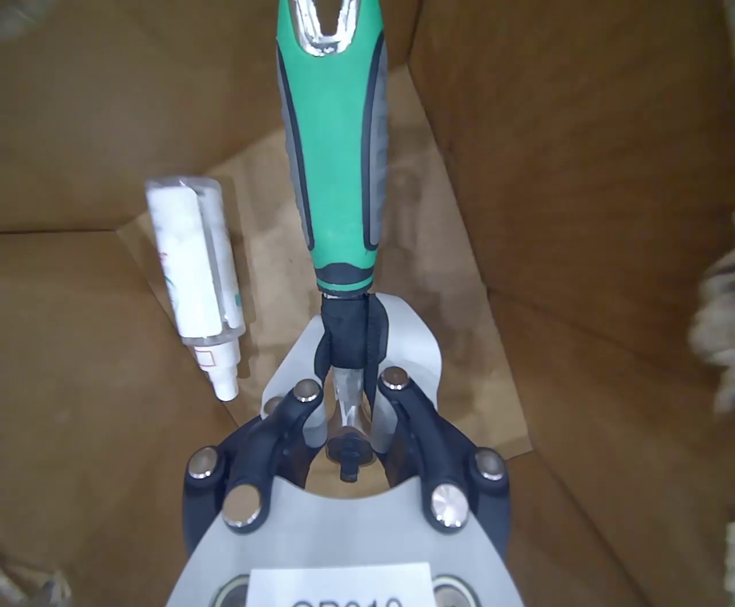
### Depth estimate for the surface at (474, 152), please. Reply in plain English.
It's 123 mm away.

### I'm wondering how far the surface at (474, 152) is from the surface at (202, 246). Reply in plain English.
Around 147 mm.

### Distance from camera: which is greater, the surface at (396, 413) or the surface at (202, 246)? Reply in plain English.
The surface at (202, 246) is the more distant one.

